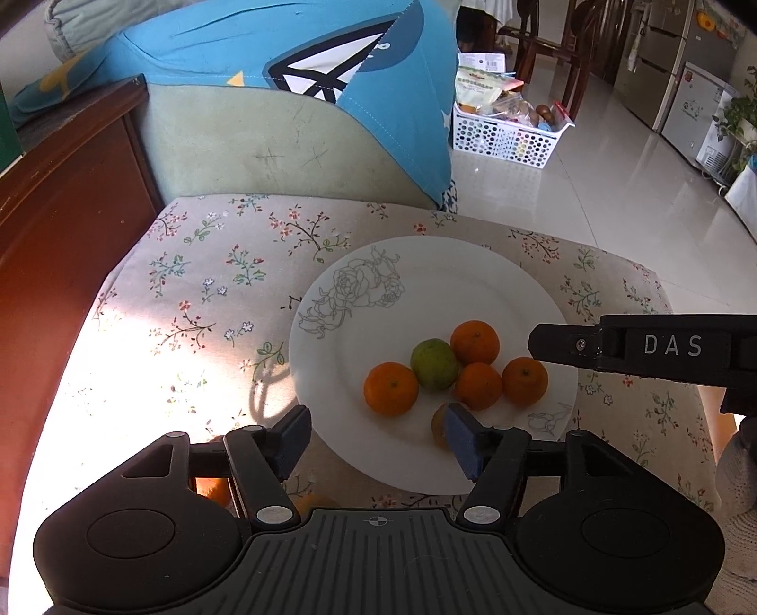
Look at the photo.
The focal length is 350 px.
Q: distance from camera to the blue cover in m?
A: 0.232 m.
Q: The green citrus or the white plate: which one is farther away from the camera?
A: The white plate.
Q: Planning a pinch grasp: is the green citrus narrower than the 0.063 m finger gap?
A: Yes.
